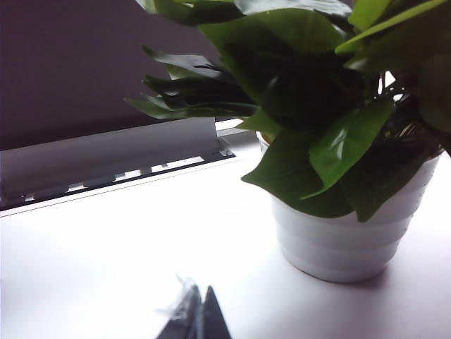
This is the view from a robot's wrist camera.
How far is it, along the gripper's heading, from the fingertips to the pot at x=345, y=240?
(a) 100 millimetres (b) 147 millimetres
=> b
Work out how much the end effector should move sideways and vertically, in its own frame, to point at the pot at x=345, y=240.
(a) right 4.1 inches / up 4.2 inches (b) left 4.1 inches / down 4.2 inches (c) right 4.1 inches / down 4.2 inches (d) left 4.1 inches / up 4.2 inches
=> c
